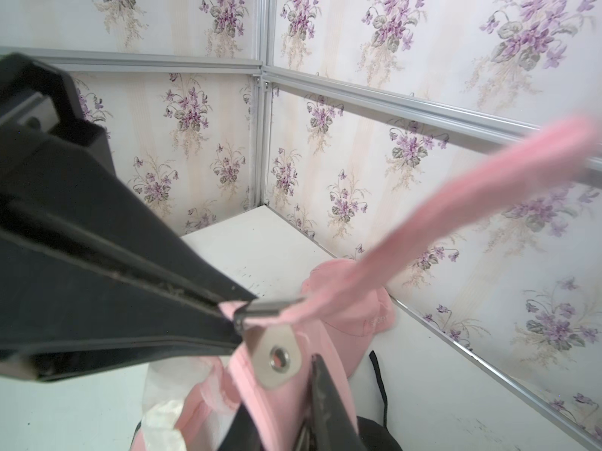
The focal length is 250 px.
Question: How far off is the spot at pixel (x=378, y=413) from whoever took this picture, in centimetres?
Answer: Roughly 41.3 cm.

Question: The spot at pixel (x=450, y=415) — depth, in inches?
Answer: Depth: 16.9 in.

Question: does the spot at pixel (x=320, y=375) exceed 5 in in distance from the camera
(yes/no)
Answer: no

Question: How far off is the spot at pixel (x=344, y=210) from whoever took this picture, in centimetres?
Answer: Maybe 68.6 cm.

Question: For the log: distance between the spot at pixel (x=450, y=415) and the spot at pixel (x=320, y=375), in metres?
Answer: approx 0.487 m

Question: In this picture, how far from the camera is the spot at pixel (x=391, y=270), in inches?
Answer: Roughly 3.1 in.

